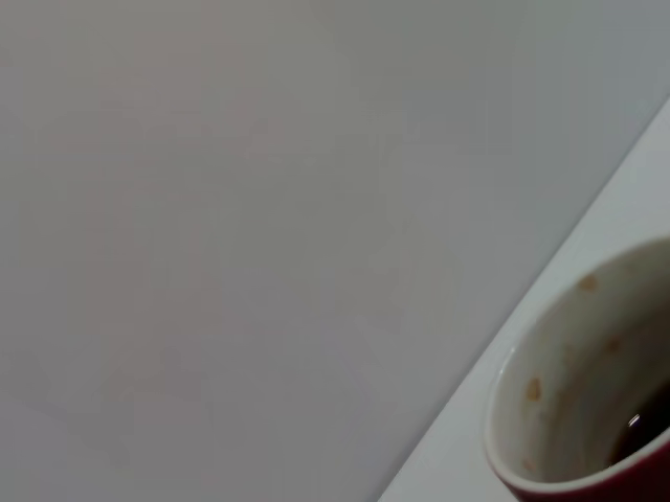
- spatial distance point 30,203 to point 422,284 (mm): 251
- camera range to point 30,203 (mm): 354
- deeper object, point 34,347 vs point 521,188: point 521,188
